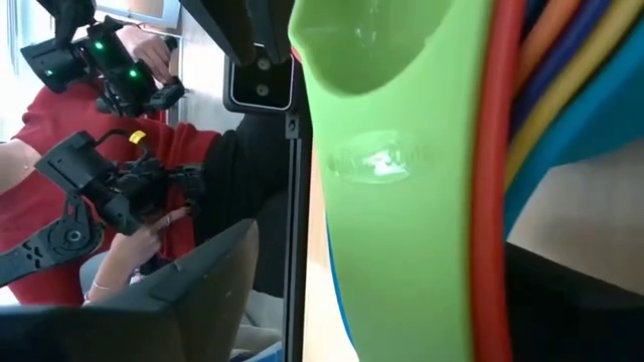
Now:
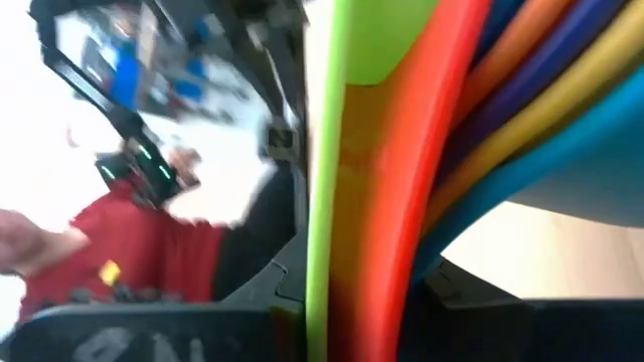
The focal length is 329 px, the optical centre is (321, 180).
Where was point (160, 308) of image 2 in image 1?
on the gripper
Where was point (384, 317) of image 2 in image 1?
moved
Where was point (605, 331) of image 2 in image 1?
on the gripper
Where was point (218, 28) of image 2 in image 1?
out of view
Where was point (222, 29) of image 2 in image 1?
out of view
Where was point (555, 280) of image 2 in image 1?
out of view
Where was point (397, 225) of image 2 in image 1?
moved
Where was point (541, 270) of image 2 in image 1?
out of view
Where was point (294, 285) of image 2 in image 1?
on the gripper
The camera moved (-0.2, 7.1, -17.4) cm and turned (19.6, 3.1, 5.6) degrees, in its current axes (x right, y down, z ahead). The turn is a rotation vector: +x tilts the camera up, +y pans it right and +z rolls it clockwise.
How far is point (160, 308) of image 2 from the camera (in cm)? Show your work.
Same point in image 1: it moves with the camera, so can't triangulate
Estimated depth ≈ 3.4 cm
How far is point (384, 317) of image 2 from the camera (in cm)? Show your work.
Same point in image 1: it moved, so can't triangulate
Estimated depth ≈ 5.6 cm
